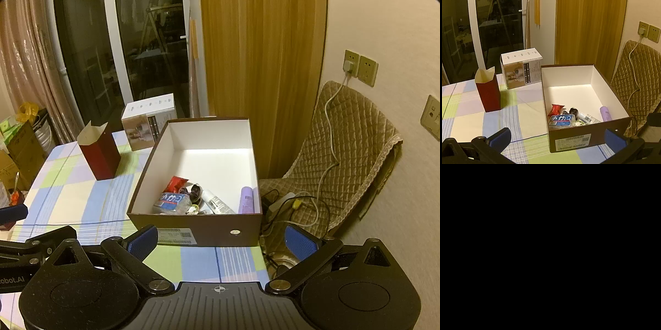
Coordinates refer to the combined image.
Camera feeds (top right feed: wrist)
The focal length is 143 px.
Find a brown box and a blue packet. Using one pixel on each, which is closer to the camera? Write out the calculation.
Brown box: at (599, 135), depth ≈ 39.1 cm
Blue packet: at (561, 121), depth ≈ 45.3 cm
Comparison: 39.1 < 45.3
Closer to the camera: brown box
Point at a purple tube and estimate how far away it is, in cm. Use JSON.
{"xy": [605, 113], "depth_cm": 50.5}
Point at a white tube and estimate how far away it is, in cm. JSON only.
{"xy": [588, 119], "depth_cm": 48.7}
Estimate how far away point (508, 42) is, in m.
1.77
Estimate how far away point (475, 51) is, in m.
1.48
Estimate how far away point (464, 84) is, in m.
0.67
